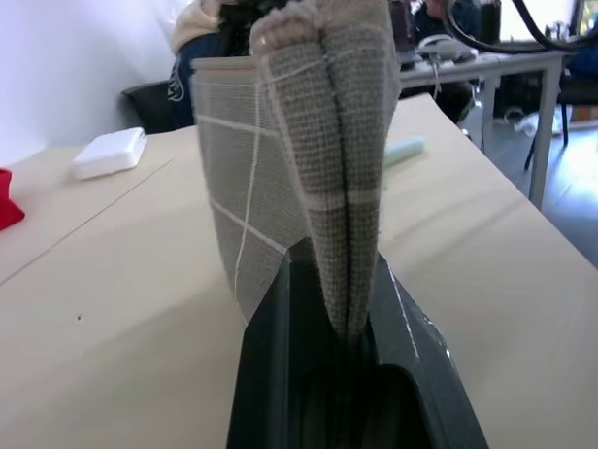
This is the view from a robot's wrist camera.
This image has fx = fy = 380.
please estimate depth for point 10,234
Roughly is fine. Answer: It's about 0.39 metres away.
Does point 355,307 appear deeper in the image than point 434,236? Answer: Nope
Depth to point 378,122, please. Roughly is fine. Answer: 0.06 metres.
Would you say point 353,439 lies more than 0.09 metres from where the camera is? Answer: Nope
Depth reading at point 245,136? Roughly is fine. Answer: Looks like 0.14 metres.
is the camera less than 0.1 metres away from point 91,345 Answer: Nope
